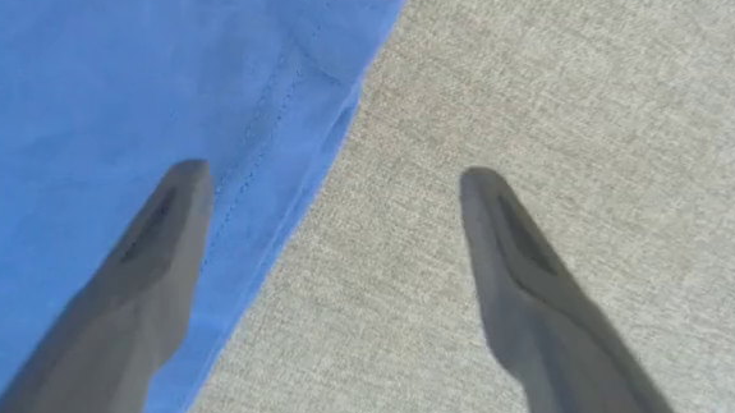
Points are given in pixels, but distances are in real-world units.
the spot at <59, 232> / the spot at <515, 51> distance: 11.5 cm
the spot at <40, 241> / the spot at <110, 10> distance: 5.7 cm
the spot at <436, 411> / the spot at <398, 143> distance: 7.7 cm
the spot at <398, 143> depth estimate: 15.1 cm
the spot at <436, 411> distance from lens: 18.2 cm
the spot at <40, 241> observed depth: 14.5 cm
